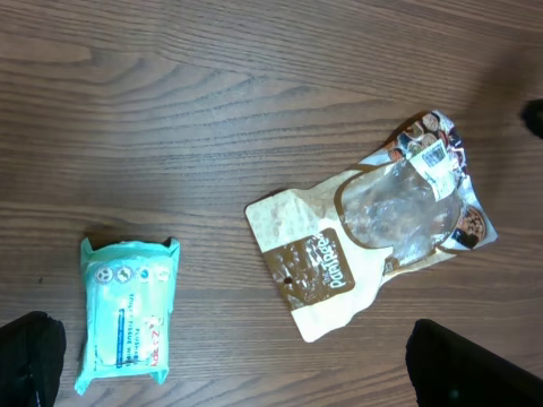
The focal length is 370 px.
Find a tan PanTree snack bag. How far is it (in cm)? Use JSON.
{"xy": [350, 232], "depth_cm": 36.7}
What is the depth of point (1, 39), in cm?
26.2
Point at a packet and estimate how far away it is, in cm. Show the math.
Pixel: (131, 269)
Edge pixels: (125, 375), (130, 242)
Apparent span = sqrt((130 - 125)^2 + (375 - 242)^2) = 133 px
True span ≈ 10.8 cm
Depth = focal length * true span / apparent span = 370 * 10.8 / 133 = 30.0 cm
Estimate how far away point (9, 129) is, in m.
0.272
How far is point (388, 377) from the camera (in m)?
0.412
